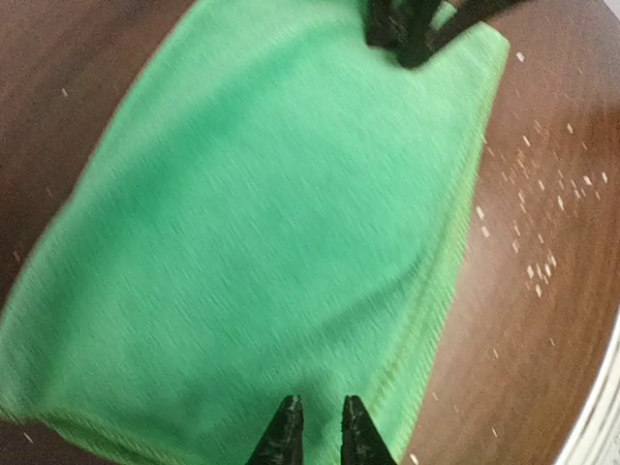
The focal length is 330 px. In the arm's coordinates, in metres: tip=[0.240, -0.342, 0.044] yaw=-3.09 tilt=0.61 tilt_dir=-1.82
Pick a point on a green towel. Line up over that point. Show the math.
Green towel: pixel (253, 247)
Spot straight below the gripper: (309, 391)
Offset right in the image ≈ -0.021 m
Offset up in the image ≈ 0.054 m
Image right, in the arm's axes = (cos(yaw), sin(yaw)) = (cos(-3.09), sin(-3.09)) = (-0.999, -0.052)
Image up, in the arm's axes = (-sin(yaw), cos(yaw)) = (0.052, -0.999)
Move = offset right × image right + offset up × image up = -0.021 × (-0.999, -0.052) + 0.054 × (0.052, -0.999) = (0.024, -0.053) m
Target = tip + move = (0.240, -0.342) + (0.024, -0.053) = (0.264, -0.395) m
Length of the move = √(0.024² + (-0.053)²) = 0.058 m
Lined up before moving (within 0.02 m)? 0.058 ≥ 0.02, so no
